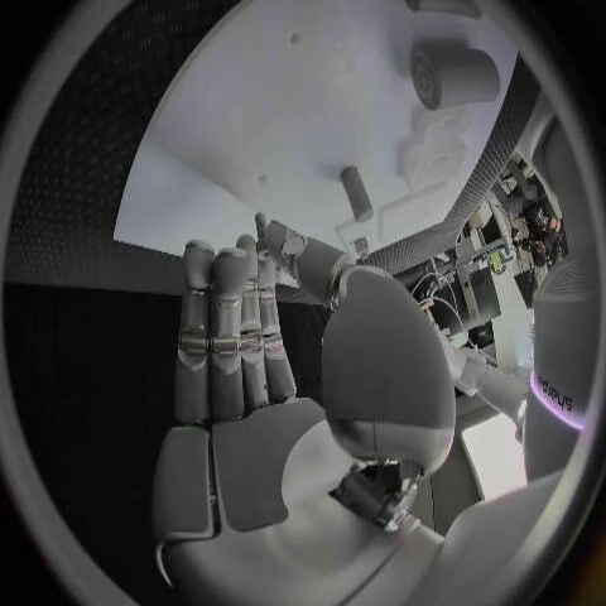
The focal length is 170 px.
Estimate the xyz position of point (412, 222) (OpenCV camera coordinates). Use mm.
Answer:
(210, -117, 259)

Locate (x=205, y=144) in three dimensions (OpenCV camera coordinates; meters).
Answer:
(-0.062, -0.083, 0.082)

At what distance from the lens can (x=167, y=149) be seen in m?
0.072

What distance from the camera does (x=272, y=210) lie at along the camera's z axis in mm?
165

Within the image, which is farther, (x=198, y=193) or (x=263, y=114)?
(x=198, y=193)

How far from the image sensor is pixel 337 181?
0.488ft

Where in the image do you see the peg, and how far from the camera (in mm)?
(357,193), 119 mm

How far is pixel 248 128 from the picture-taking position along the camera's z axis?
8.4 centimetres

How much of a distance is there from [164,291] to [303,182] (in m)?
0.264

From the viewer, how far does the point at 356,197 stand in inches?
4.70

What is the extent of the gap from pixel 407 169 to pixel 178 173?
212mm

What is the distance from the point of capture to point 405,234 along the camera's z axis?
12.02 inches

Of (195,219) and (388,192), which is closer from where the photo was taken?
(195,219)

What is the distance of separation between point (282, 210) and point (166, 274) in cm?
18.6

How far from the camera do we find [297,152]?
11.2 centimetres

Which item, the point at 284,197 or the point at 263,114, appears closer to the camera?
the point at 263,114

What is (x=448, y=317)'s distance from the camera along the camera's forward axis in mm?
980

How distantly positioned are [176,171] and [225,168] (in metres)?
0.037
